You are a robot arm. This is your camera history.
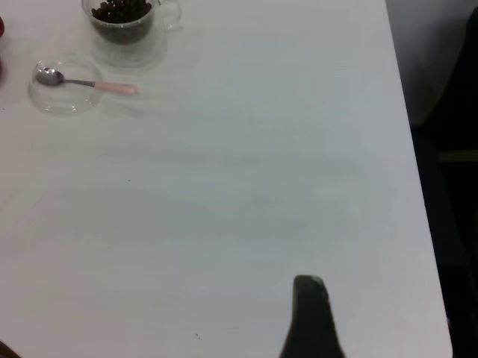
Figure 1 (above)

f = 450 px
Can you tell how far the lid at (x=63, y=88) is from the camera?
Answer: 0.555 m
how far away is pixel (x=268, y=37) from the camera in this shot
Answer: 0.617 m
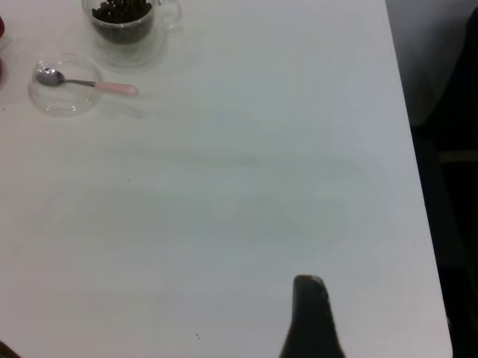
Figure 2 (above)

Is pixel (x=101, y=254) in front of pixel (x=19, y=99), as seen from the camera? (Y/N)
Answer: Y
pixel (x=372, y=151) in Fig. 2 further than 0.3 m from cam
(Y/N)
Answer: Y
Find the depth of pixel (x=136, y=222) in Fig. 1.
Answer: 0.480 m
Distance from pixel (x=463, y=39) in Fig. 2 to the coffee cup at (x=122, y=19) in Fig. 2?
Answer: 0.575 m
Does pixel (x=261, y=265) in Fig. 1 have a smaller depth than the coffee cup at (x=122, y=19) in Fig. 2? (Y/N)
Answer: Y
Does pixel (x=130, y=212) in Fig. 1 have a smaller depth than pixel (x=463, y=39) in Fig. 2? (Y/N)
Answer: Y
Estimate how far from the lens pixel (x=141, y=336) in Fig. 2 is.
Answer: 0.426 m
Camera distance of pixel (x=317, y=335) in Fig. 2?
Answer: 0.093 m
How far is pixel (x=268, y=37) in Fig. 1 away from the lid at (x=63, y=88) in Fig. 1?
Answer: 0.274 m
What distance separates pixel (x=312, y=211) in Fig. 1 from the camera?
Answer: 0.498 m
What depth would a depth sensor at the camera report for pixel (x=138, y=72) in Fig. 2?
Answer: 0.575 m
